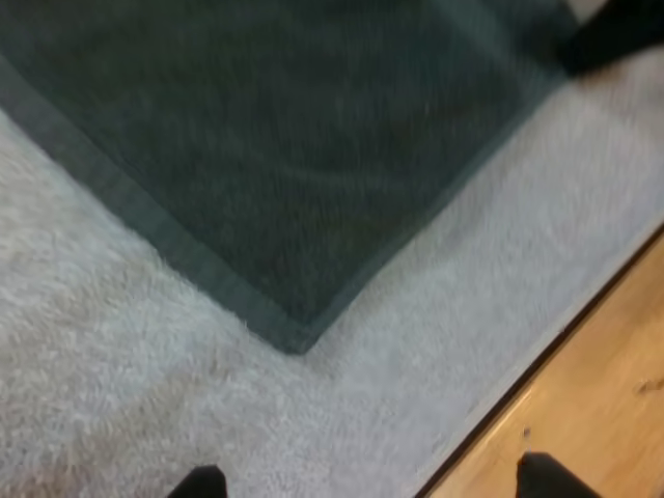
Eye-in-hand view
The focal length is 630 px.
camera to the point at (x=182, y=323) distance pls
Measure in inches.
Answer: 10.5 inches.
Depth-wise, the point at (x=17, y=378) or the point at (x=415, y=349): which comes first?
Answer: The point at (x=17, y=378).
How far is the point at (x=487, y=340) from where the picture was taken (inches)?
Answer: 12.9 inches.
